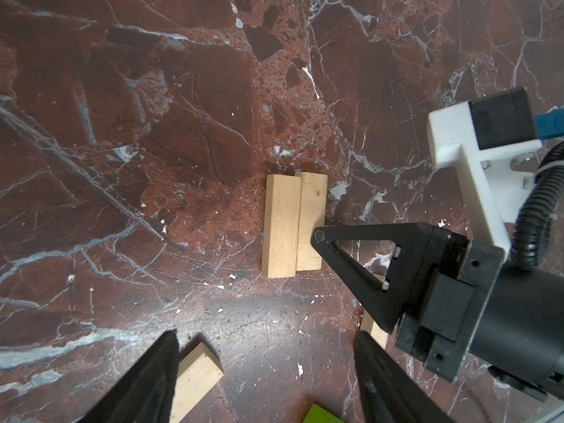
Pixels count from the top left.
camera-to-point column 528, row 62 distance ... 359 millimeters.
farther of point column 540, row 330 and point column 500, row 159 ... Point column 500, row 159.
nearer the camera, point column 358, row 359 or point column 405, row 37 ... Point column 358, row 359.
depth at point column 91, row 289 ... 145 millimeters.
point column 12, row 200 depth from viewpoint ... 125 millimeters.
